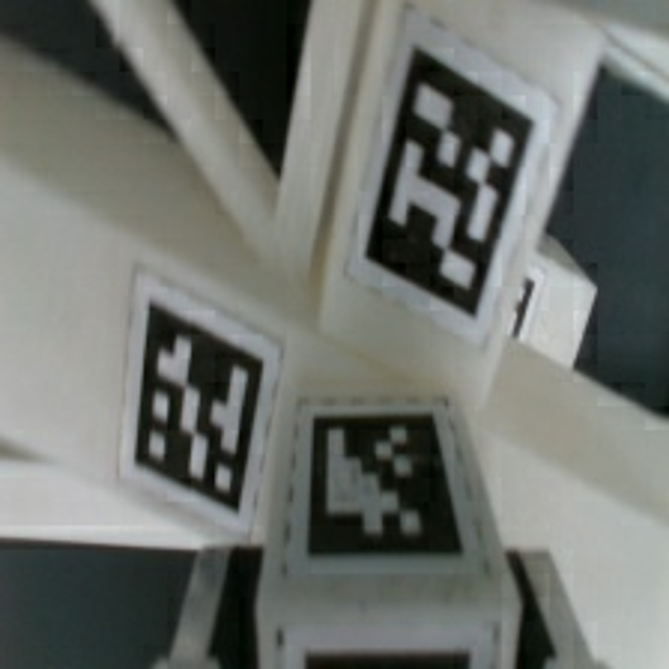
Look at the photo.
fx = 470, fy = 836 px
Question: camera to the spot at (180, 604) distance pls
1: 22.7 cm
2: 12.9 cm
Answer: 1

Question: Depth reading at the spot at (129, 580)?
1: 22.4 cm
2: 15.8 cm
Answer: 1

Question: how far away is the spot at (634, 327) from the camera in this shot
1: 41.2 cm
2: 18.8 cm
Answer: 2

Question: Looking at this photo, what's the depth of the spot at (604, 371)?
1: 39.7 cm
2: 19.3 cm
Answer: 2

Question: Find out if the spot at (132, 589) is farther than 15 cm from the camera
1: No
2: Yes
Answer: 2

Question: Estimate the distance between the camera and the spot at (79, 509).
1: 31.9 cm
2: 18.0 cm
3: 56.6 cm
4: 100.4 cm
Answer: 2

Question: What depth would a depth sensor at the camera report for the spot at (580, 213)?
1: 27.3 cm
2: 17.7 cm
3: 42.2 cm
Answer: 2

